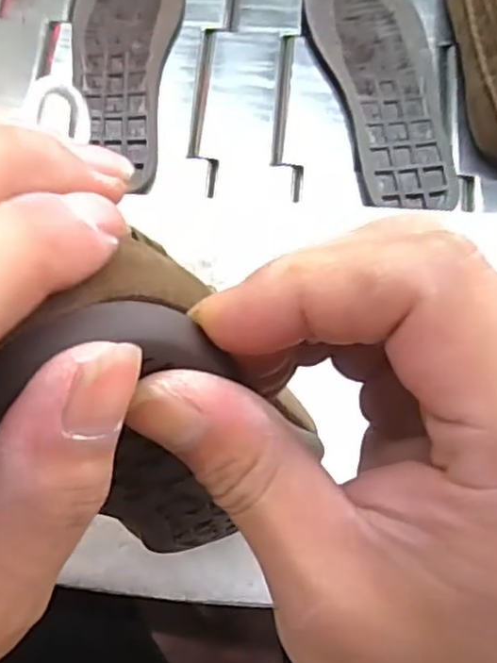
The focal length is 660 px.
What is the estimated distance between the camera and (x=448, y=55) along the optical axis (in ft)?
1.962

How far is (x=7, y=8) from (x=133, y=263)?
0.554 m

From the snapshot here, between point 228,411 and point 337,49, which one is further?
point 337,49

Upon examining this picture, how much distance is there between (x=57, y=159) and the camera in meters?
0.122

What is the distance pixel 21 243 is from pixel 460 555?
0.095 meters

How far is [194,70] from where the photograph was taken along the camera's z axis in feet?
1.865

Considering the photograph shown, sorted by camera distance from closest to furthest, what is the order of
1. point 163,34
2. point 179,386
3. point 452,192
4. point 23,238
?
point 23,238
point 179,386
point 452,192
point 163,34

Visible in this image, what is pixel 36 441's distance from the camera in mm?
110

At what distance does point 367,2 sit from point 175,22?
0.515ft

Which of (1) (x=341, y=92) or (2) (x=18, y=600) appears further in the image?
(1) (x=341, y=92)

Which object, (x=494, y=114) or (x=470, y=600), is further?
(x=494, y=114)

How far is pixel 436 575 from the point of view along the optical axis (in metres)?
0.125

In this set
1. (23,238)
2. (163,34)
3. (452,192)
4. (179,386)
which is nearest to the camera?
(23,238)

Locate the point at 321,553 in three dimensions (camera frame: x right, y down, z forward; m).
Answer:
(0.015, 0.046, 0.133)

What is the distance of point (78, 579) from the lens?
339 millimetres

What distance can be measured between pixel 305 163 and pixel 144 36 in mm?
170

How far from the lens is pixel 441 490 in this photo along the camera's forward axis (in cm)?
12.5

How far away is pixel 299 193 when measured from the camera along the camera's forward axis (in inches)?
20.85

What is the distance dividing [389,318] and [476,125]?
47.5cm

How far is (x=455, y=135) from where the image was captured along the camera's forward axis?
0.561 meters

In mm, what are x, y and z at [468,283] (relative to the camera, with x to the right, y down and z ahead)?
(37, -7, 120)

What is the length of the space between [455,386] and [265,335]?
3.6 centimetres

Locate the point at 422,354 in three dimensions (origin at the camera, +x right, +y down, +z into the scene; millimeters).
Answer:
(30, 5, 121)
